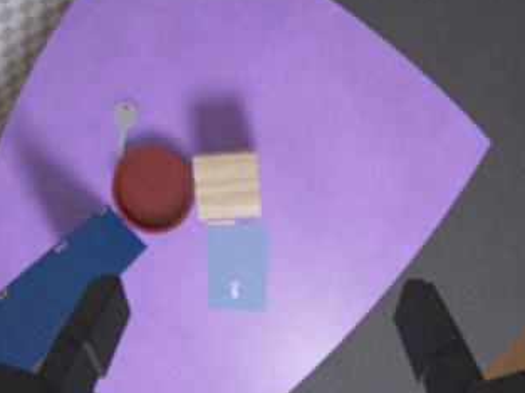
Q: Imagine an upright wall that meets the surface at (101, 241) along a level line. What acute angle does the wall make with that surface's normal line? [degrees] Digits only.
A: 63
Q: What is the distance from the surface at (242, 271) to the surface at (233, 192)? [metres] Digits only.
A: 0.090
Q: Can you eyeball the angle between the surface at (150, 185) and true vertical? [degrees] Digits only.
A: 90
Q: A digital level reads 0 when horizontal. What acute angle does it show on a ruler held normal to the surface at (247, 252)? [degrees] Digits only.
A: 90
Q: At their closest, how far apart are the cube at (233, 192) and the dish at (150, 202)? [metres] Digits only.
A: 0.008
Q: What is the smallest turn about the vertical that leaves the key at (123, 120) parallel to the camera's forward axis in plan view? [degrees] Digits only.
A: 10
